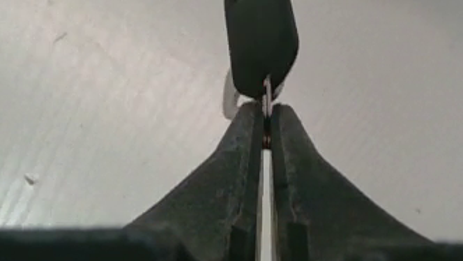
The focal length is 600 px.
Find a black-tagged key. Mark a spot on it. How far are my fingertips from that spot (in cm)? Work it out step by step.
Where the fingertips would meet: pixel (265, 114), depth ~ 14.9 cm
Black-tagged key: pixel (257, 3), depth ~ 15.0 cm
Ahead = object depth - fingertip depth = 15.0 - 14.9 = 0.1 cm
Right of the fingertips ~ -0.2 cm
Down from the fingertips ~ -2.8 cm
Straight-line distance = sqrt(ahead**2 + right**2 + down**2) = sqrt(0.1**2 + (-0.2)**2 + (-2.8)**2) = 2.8 cm
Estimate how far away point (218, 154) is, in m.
0.107
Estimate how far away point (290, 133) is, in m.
0.118
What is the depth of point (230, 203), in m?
0.085
